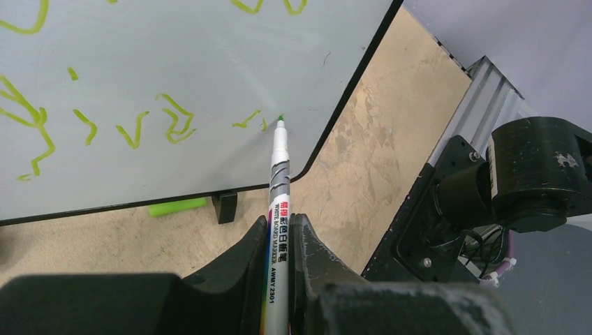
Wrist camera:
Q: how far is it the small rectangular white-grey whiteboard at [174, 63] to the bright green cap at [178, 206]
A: About 13.7 centimeters
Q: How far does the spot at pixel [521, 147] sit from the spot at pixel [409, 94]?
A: About 17.8 centimeters
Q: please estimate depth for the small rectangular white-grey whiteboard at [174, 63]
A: About 12.8 centimeters
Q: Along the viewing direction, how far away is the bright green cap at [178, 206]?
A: About 23.5 centimeters
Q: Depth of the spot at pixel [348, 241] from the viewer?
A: About 29.1 centimeters
